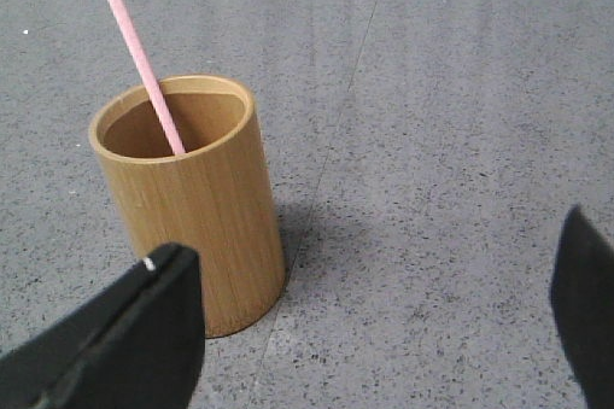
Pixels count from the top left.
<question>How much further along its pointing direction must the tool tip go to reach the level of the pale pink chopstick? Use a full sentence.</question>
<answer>The forward offset of the pale pink chopstick from the gripper's fingertips along the gripper's axis is 0.216 m.</answer>
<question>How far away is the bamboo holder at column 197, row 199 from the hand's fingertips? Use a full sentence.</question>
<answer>The gap between the jaw tips and the bamboo holder is about 0.191 m.</answer>
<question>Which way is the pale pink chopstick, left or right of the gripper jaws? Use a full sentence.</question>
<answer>The side of the gripper that the pale pink chopstick is on is the left.</answer>
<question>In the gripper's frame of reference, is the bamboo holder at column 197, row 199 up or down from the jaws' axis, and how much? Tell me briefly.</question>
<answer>You'd move 0.067 m down.</answer>
